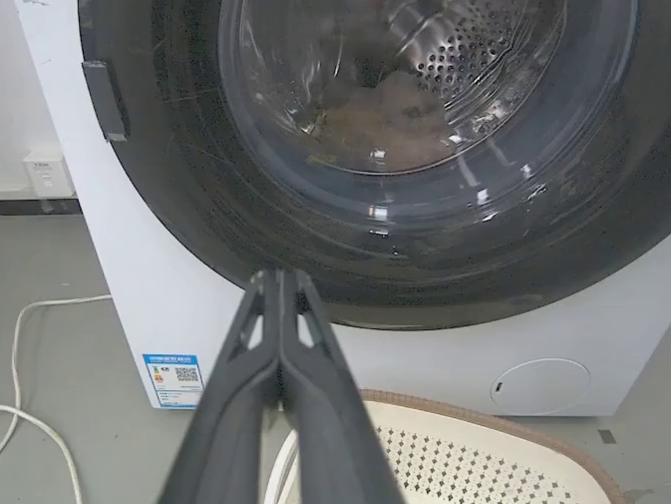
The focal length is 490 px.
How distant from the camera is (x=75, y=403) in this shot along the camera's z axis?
2.263 feet

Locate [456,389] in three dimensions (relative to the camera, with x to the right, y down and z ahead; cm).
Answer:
(14.7, 17.2, 61.9)

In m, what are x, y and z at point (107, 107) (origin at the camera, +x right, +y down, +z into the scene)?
(-0.177, -0.112, 0.359)

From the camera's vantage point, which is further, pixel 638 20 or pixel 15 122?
pixel 15 122

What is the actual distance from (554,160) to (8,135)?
1.078 m

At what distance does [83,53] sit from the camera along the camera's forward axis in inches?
13.53

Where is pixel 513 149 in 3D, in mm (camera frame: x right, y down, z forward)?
(158, -91, 451)

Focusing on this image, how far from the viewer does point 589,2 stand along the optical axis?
1.239 feet

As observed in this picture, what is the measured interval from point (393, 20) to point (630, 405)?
623mm

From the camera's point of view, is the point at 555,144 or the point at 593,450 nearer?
the point at 555,144

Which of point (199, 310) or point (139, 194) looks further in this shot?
point (199, 310)

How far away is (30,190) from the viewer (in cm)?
107.4

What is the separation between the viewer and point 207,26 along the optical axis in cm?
36.3

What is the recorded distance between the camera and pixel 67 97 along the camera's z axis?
38.5 cm

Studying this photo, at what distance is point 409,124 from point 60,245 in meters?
0.888

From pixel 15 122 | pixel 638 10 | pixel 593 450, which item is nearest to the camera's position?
pixel 638 10

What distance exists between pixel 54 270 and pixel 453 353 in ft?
2.637

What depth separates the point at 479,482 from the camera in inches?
21.67

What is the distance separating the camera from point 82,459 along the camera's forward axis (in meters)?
0.618

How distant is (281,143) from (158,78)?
123 mm

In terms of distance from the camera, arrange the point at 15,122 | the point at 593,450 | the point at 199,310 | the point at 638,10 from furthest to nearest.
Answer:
the point at 15,122 > the point at 593,450 > the point at 199,310 > the point at 638,10

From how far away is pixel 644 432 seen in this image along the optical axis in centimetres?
67.3

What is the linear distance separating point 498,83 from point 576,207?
0.122 metres
